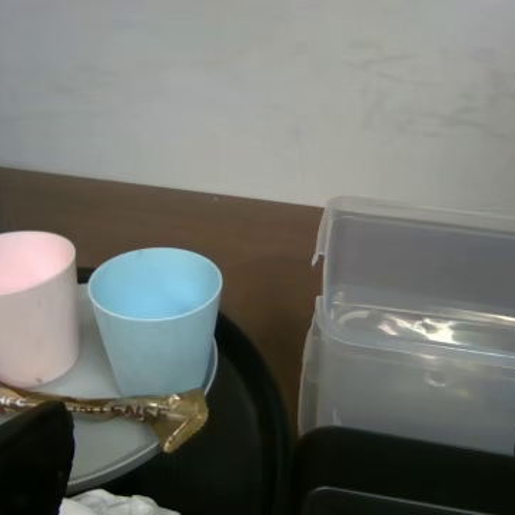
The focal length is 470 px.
Operator: Moving forward 7 cm along where it's aimed, does the hand stay short of the pink cup?
A. No
B. Yes
Robot: B. Yes
Operator: Q: in the end effector's frame, how should the end effector translate to align with the pale plate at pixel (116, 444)?
A. right: 10.6 cm and up: 14.7 cm
B. right: 10.6 cm and down: 14.7 cm
C. left: 10.6 cm and down: 14.7 cm
D. left: 10.6 cm and up: 14.7 cm
Robot: C. left: 10.6 cm and down: 14.7 cm
Operator: How much further along its pointing direction must the tool tip go to reach the level of the pale plate?
A. 25.7 cm
B. 13.3 cm
Robot: B. 13.3 cm
Operator: Which side of the fingers is the pink cup on, and how far over?
A. left: 15.2 cm
B. right: 15.2 cm
Robot: A. left: 15.2 cm
